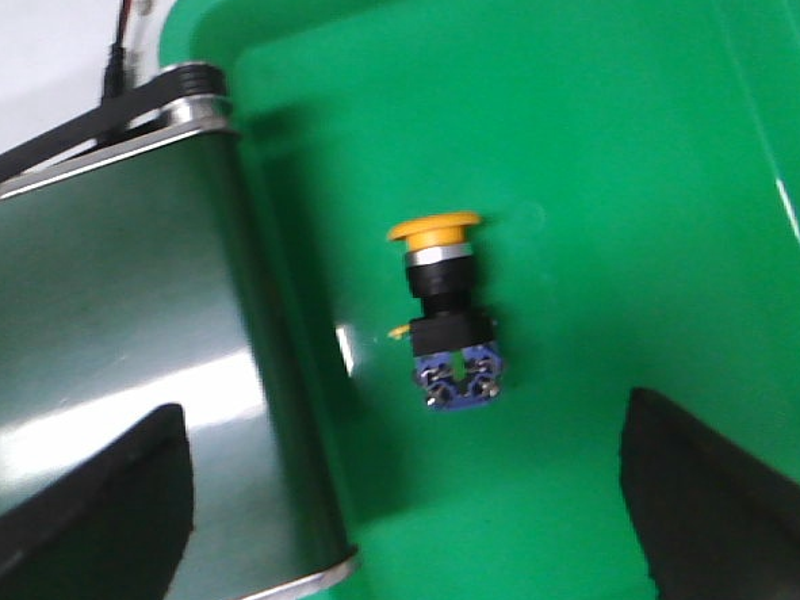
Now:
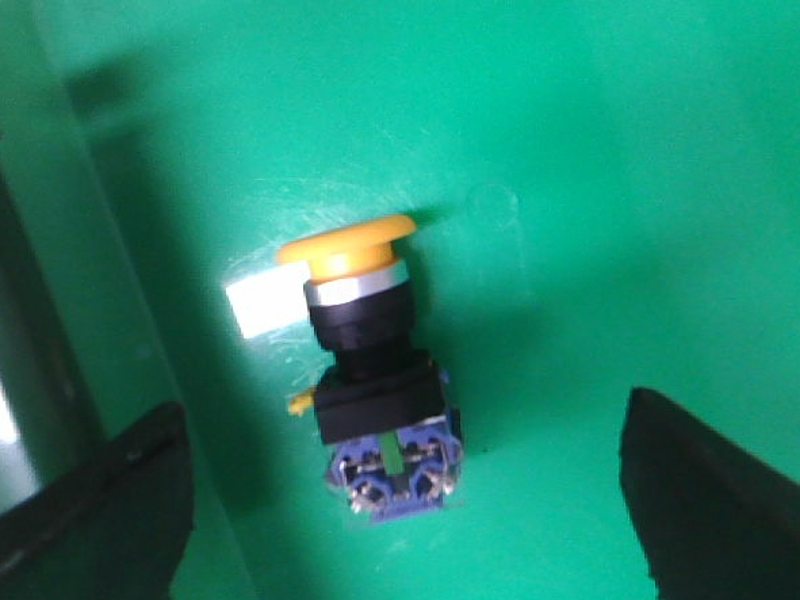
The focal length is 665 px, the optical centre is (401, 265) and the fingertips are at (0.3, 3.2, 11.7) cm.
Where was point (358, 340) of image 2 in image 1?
[439, 287]
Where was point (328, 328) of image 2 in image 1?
[420, 279]
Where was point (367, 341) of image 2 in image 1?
[445, 289]
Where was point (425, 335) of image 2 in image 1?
[480, 299]
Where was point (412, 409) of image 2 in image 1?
[473, 334]
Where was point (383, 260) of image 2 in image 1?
[458, 239]
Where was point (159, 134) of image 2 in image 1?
[308, 160]
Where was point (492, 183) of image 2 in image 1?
[528, 201]
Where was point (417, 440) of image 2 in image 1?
[475, 357]
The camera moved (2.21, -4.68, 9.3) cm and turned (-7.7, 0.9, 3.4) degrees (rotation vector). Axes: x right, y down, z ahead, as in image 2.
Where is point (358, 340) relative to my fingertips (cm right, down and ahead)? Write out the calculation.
Same point in image 1: (439, 287)
Lens distortion: small
With the camera's turn undone = (439, 287) rotated by (7.7, -0.9, -3.4) degrees = (427, 195)
Parallax in y = 195 - 340 = -145 px
Pixels from centre = 195 - 265 = -70 px
Depth = (focal length × move down - pixels from centre × move ahead) / parallax = (665 × (-4.68) - (-70) × 9.3) / (-145) = (-3112.2 - (-651)) / (-145) = -2461.2 / (-145) = 17.0 cm
Right of the camera = (x - centre x) × depth / focal length = (358 - 401) × 17.0 / 665 = -1.1 cm
Down from the camera = (y - centre y) × depth / focal length = (340 - 265) × 17.0 / 665 = 1.9 cm
Offset = (right, down, depth) - fingertips = (-1.1, 1.9, 17.0) - (0.3, 3.2, 11.7) = (-1.4, -1.3, 5.3) cm
Between the fingers? no
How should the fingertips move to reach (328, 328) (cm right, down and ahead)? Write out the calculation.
Same point in image 1: (420, 279)
Lens distortion: small
With the camera's turn undone = (420, 279) rotated by (7.7, -0.9, -3.4) degrees = (408, 189)
Parallax in y = 189 - 328 = -139 px
Pixels from centre = 189 - 265 = -76 px
Depth = (focal length × move down - pixels from centre × move ahead) / parallax = (665 × (-4.68) - (-76) × 9.3) / (-139) = (-3112.2 - (-706.8)) / (-139) = -2405.4 / (-139) = 17.3 cm
Right of the camera = (x - centre x) × depth / focal length = (328 - 401) × 17.3 / 665 = -1.9 cm
Down from the camera = (y - centre y) × depth / focal length = (328 - 265) × 17.3 / 665 = 1.6 cm
Offset = (right, down, depth) - fingertips = (-1.9, 1.6, 17.3) - (0.3, 3.2, 11.7) = (-2.2, -1.6, 5.6) cm
Between the fingers? no
